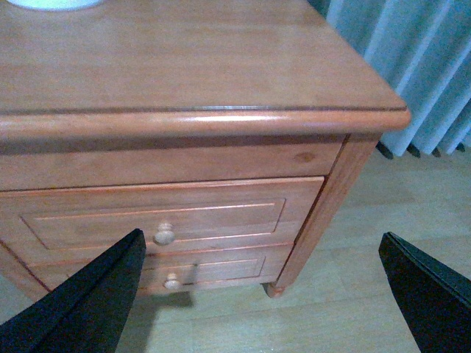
[request] Which way should the camera pan to push the round knob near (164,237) out of the frame as quickly as possible: right or left?
[reply] Right.
[request] If the left half of the photo were blacked out, could you still see the part of the drawer near (54,226)?
[reply] No.
